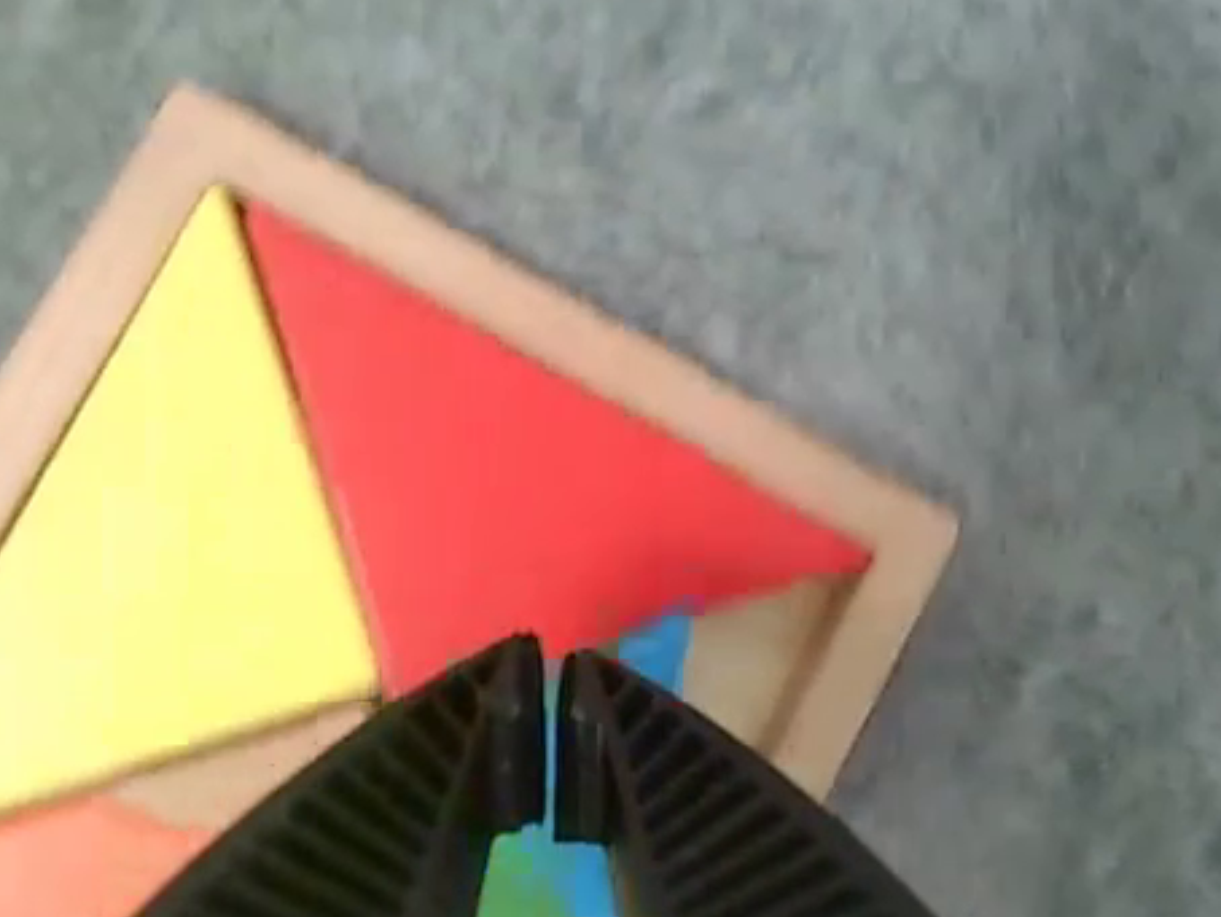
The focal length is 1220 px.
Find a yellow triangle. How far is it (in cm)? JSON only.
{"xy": [162, 609], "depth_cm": 15.7}
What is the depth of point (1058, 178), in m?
0.186
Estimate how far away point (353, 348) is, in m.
0.161
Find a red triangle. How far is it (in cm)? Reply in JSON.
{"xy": [506, 501], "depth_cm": 16.3}
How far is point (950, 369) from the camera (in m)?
0.183
